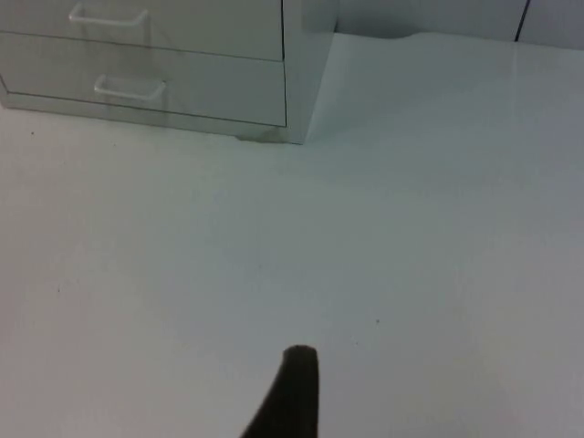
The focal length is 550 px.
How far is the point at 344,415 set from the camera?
0.39 m

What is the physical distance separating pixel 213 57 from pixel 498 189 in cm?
29.7

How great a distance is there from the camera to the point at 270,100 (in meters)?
0.54

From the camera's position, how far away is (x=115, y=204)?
531 mm

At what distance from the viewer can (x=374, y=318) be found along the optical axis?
1.455 feet

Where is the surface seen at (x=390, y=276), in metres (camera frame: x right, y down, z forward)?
(0.084, 0.036, 0.470)

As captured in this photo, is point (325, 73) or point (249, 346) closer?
point (249, 346)

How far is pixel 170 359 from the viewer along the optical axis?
0.42 meters

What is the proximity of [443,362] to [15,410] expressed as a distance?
0.31 m

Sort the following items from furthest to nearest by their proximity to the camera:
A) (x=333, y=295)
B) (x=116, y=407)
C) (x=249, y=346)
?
(x=333, y=295) → (x=249, y=346) → (x=116, y=407)

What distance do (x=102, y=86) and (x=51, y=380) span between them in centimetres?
30.5

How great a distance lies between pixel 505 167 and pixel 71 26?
0.44 meters

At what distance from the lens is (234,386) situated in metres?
0.41

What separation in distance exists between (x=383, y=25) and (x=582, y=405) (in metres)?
0.52

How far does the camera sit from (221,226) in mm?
510

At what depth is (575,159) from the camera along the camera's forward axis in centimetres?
56.0

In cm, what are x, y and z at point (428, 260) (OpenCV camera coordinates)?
(11.9, 2.2, 48.1)

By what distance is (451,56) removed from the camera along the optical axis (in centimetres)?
68.4

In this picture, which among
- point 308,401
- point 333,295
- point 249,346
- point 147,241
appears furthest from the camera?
point 147,241

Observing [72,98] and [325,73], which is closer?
[72,98]

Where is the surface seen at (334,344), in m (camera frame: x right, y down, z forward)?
(0.034, 0.085, 0.429)

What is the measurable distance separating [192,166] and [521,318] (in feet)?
1.10
